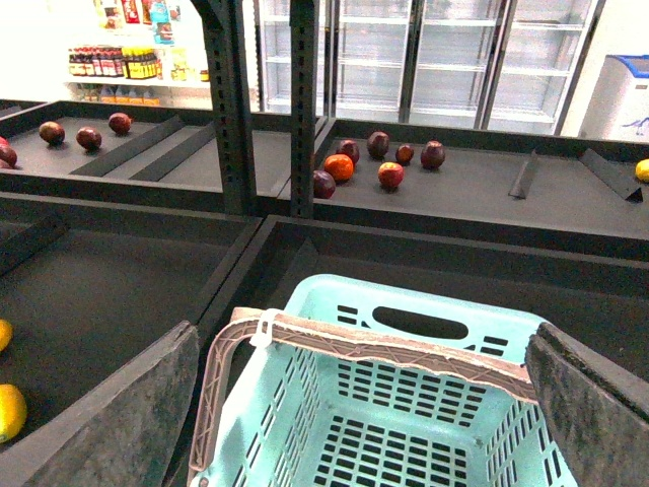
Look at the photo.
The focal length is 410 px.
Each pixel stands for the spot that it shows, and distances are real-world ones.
The straight-line distance between the point at (420, 178) and the point at (376, 302) is 948 millimeters.
In this image, the depth of the point at (269, 464) is roughly 391 millimeters.
Of the pair the point at (231, 469) and the point at (376, 302), the one farther out is the point at (376, 302).
The point at (80, 407) lies at roughly 67 millimeters from the camera.
As far as I can tell, the point at (420, 178) is 1346 millimeters from the camera.
